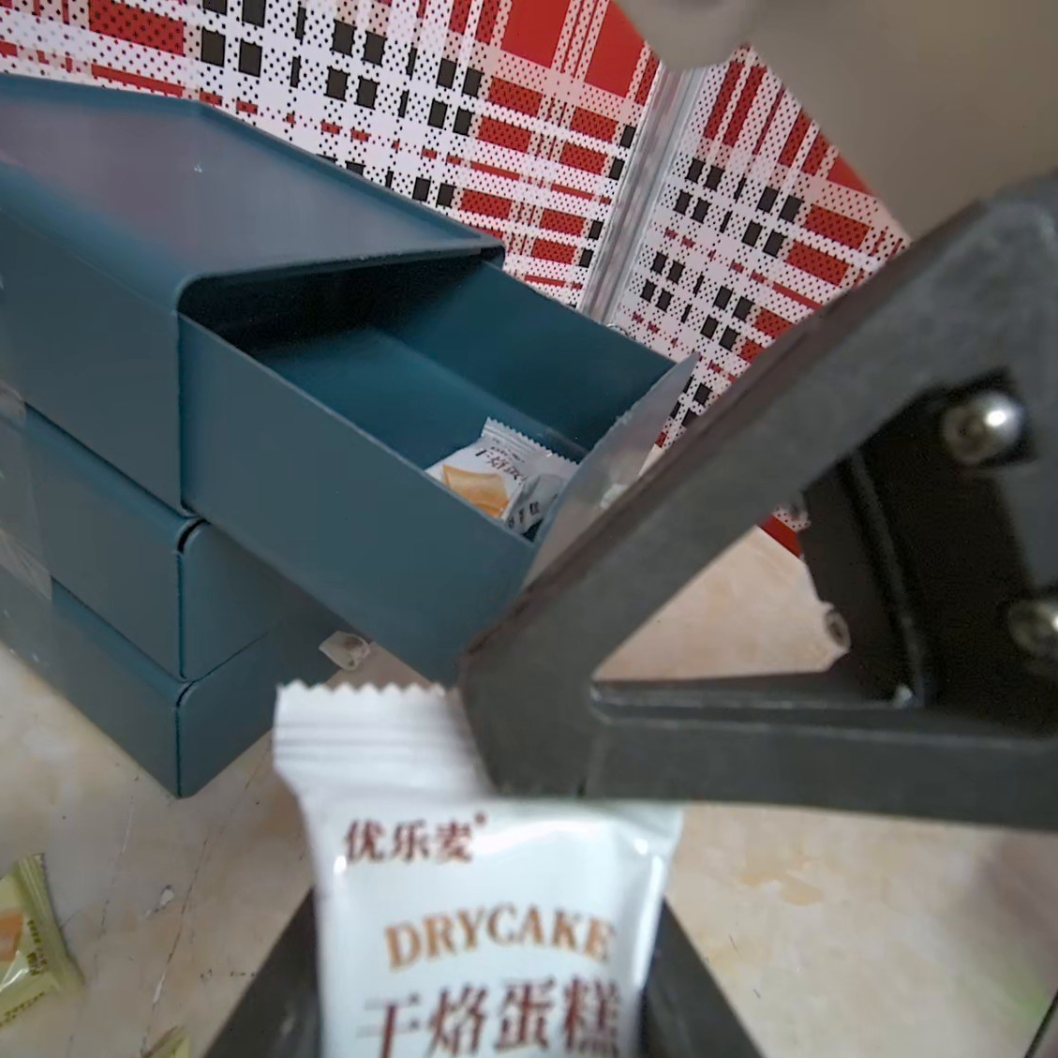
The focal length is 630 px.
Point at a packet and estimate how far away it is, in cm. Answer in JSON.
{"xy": [484, 875], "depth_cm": 7.1}
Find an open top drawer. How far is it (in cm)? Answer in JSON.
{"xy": [328, 506], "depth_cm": 17.1}
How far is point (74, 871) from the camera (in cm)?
25.9
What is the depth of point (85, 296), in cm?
18.0
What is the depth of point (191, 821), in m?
0.29
